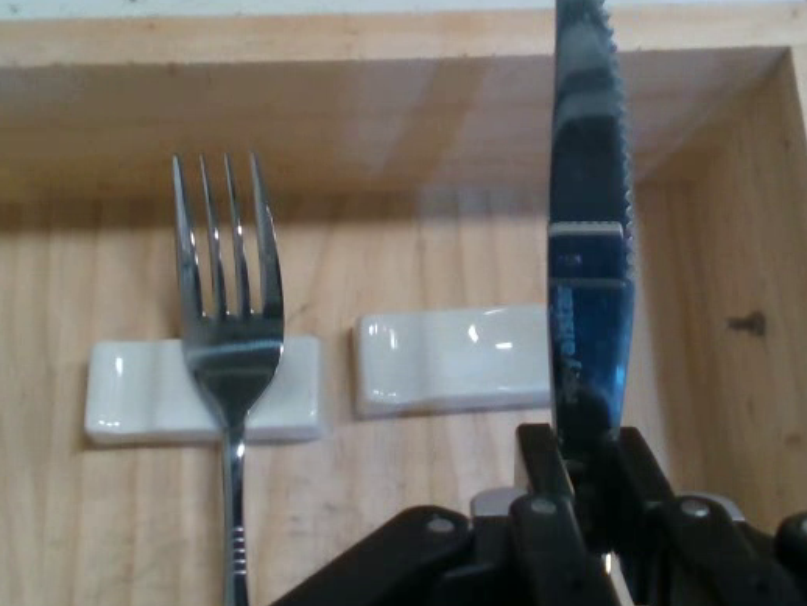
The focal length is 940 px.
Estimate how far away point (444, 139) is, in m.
0.31
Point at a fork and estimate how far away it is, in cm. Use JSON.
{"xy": [229, 341], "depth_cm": 30.0}
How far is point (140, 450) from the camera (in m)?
0.31
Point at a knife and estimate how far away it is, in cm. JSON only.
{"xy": [589, 267], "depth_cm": 17.2}
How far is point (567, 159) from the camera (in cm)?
17.1
